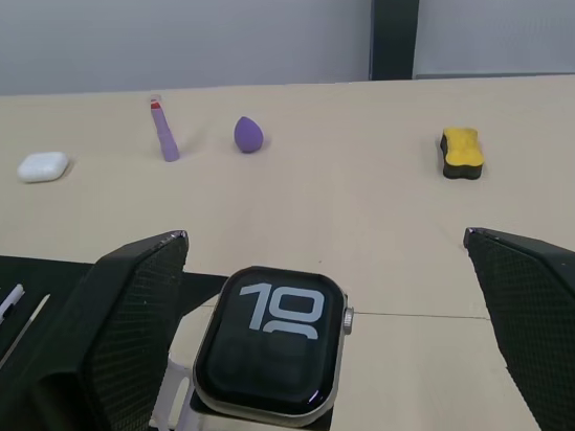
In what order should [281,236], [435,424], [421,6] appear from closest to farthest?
[435,424], [281,236], [421,6]

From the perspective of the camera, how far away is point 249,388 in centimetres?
10.1

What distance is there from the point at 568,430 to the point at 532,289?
2.3 centimetres

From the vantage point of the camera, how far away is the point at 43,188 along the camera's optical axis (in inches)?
19.38

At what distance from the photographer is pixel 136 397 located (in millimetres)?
72

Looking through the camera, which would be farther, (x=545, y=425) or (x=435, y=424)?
(x=435, y=424)

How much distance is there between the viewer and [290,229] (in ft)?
1.32

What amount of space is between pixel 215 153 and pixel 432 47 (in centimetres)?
53.2

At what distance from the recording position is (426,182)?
1.426 feet

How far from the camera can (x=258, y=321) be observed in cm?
11.3

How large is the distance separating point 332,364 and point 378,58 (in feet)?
2.48

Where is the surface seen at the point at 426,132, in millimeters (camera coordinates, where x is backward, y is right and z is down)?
(-503, 172, -103)

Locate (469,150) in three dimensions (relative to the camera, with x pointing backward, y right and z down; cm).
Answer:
(-43.7, 19.5, -7.0)

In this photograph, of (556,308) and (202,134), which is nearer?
(556,308)

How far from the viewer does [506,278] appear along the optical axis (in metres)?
0.09

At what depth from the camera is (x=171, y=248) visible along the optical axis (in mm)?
92

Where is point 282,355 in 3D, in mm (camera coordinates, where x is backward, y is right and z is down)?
(-106, -1, 35)

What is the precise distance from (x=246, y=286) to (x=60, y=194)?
0.44 m

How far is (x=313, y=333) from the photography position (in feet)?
0.36

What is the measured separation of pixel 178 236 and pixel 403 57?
0.77m

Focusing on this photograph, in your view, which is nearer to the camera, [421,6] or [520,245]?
[520,245]

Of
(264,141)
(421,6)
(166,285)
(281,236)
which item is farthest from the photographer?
(421,6)
